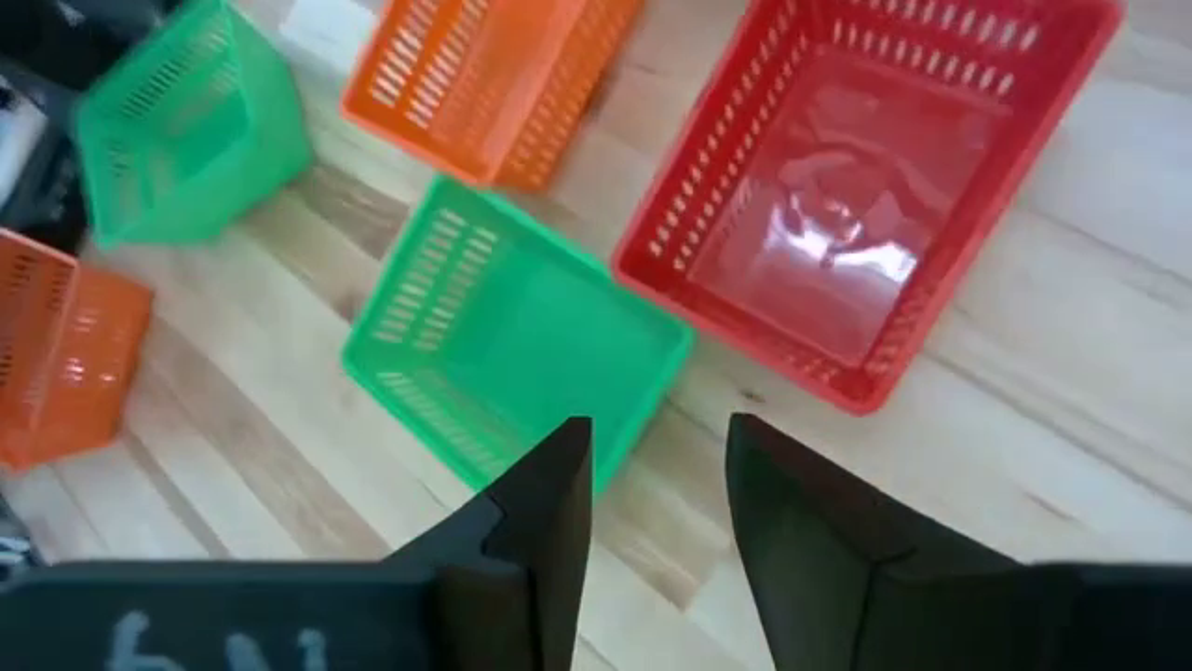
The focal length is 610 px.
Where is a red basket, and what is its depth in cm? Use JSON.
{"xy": [870, 123], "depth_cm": 27.7}
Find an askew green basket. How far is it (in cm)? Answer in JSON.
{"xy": [503, 343], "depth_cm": 34.3}
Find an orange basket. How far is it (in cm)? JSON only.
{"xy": [71, 306], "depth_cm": 42.4}
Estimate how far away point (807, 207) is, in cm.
28.4
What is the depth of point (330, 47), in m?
0.43
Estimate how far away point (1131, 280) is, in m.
0.24
